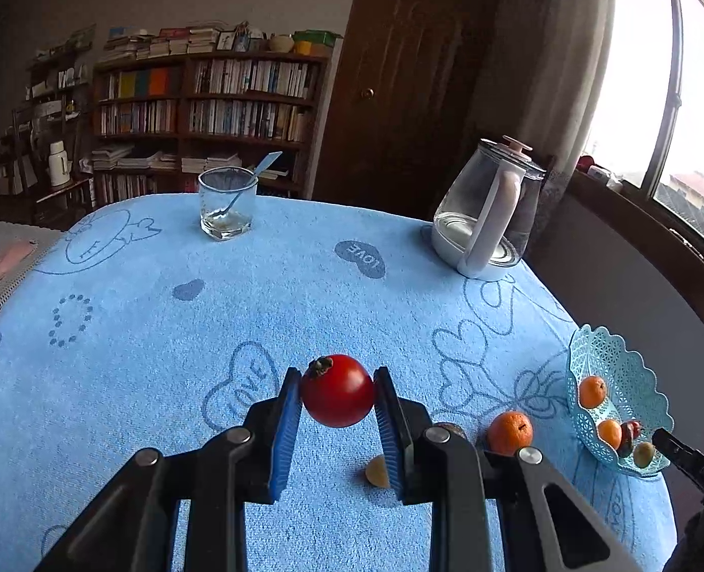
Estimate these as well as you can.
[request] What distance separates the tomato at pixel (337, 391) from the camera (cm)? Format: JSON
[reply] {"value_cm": 10.8}
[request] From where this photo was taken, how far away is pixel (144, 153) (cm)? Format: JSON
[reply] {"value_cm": 167.0}
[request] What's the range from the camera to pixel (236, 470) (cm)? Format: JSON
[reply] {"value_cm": 6.2}
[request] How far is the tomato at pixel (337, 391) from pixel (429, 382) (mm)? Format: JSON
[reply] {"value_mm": 177}
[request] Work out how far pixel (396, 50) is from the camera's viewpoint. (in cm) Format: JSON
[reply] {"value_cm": 143.4}
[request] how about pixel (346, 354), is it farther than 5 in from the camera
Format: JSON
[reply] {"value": true}
